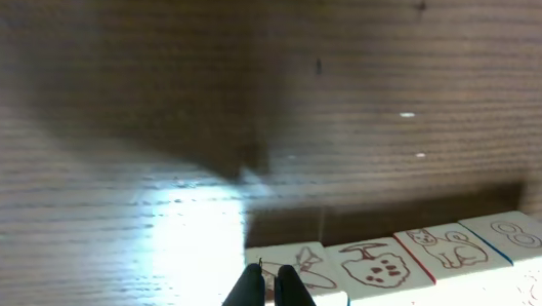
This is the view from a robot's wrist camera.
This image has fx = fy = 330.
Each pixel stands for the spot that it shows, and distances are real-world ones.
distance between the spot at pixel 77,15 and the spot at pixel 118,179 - 5 cm
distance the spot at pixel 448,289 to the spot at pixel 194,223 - 9 cm
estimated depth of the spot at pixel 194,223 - 12 cm
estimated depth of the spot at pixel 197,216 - 12 cm
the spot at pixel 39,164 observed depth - 10 cm
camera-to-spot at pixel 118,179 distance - 11 cm
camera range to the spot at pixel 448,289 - 11 cm
